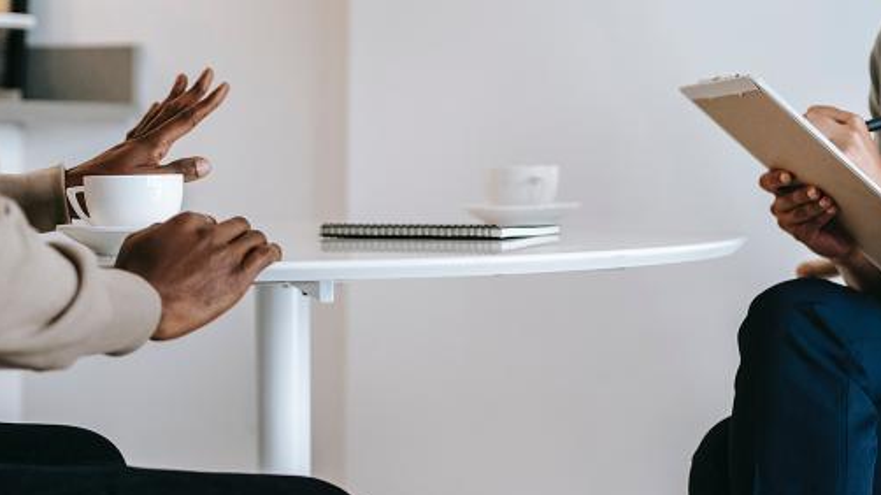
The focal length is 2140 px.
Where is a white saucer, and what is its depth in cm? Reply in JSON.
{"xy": [522, 213], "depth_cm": 221.5}
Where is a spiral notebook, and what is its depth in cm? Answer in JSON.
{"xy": [434, 230], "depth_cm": 202.1}
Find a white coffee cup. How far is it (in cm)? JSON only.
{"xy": [127, 199], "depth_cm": 191.3}
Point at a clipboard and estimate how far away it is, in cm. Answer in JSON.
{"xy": [829, 174], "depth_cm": 200.8}
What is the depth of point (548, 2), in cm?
285.8
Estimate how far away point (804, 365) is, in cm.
199.8
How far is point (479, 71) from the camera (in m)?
2.87
